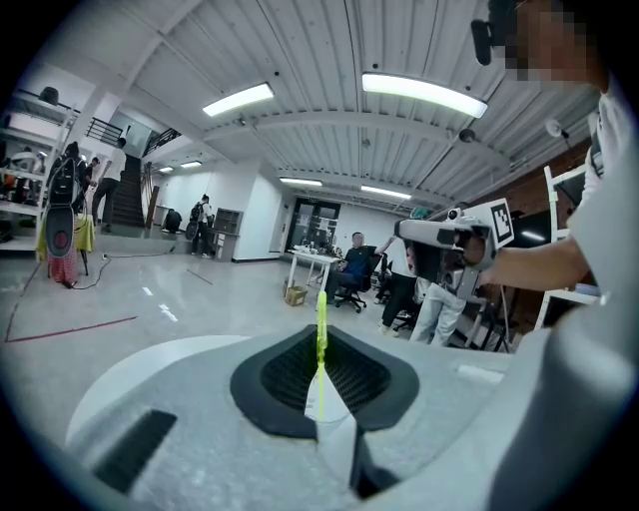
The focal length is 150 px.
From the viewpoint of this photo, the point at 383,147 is 228.4 cm away.
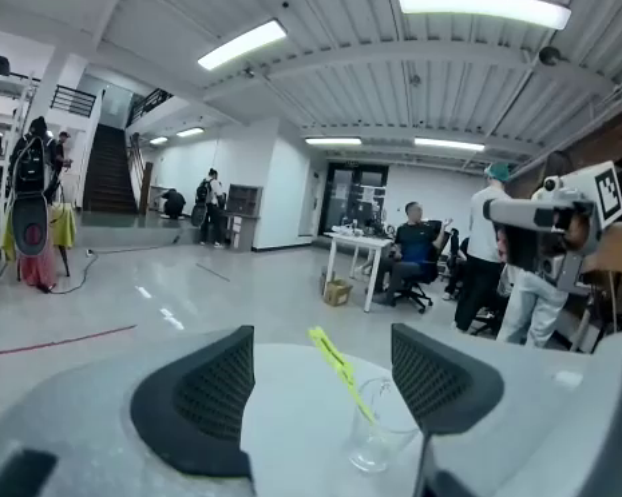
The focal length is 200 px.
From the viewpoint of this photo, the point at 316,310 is 214.3 cm away.
